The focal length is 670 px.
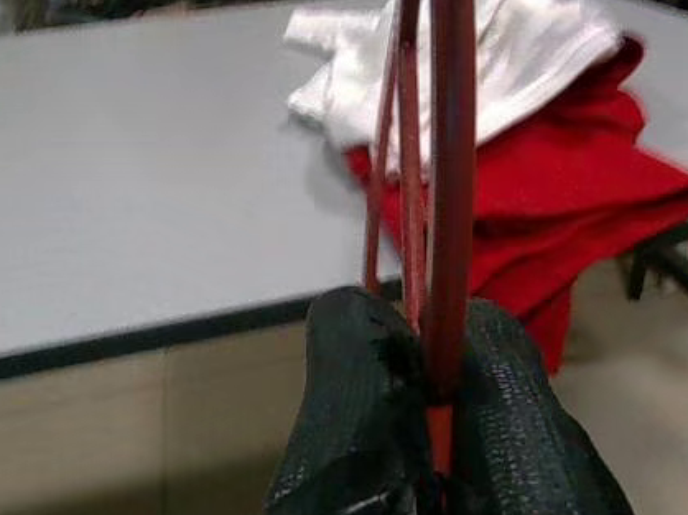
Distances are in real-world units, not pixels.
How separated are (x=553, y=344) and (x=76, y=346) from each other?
0.228 meters

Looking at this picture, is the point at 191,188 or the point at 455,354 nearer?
the point at 455,354

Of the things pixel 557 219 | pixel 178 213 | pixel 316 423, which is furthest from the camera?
pixel 178 213

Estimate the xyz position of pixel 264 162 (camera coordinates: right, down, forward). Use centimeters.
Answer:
(-5.9, -7.0, 49.4)

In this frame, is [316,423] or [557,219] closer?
[316,423]

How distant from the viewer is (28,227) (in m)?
0.428

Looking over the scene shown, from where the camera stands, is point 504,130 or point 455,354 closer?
point 455,354

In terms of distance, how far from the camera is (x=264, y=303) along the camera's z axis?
0.339m

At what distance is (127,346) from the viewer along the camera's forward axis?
0.323m

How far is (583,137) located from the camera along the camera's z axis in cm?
41.8

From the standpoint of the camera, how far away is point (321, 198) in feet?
1.433

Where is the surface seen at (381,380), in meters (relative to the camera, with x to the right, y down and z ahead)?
(0.004, 0.013, 0.068)

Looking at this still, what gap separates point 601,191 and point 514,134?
90 mm

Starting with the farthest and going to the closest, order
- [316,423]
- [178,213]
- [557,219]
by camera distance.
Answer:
[178,213]
[557,219]
[316,423]

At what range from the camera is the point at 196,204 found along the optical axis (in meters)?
0.441

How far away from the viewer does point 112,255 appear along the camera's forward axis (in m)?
0.393

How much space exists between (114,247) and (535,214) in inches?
9.56

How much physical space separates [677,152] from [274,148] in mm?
287

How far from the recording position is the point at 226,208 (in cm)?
43.6

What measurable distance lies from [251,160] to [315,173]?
0.058 m

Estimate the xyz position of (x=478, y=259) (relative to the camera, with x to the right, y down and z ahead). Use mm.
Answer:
(64, 1, 318)

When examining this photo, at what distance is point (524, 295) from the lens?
31.4 centimetres

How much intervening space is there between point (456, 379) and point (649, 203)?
12.35 inches
